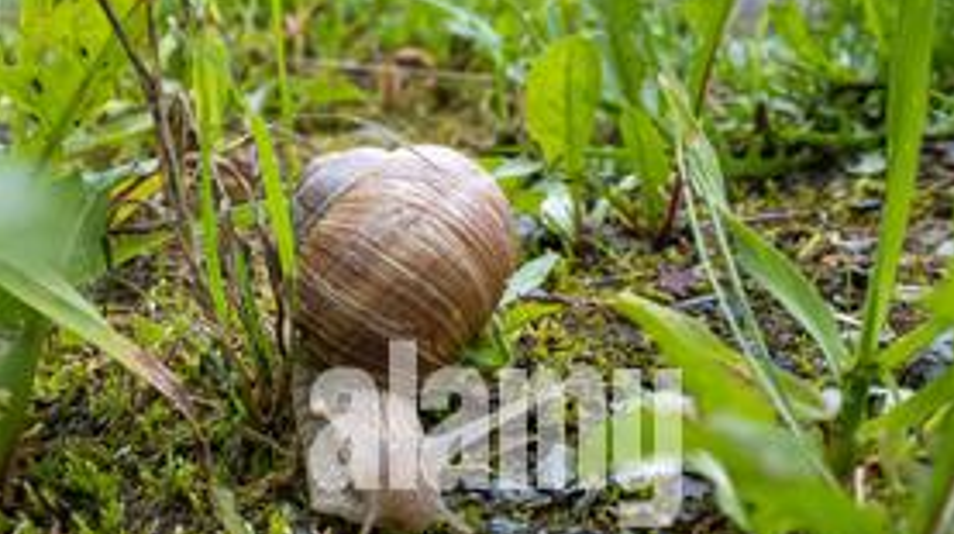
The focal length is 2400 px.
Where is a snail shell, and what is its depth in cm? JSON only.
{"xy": [397, 256], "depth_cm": 39.3}
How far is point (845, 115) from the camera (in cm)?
53.2
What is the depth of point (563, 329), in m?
0.442
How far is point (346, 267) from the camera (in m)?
0.394
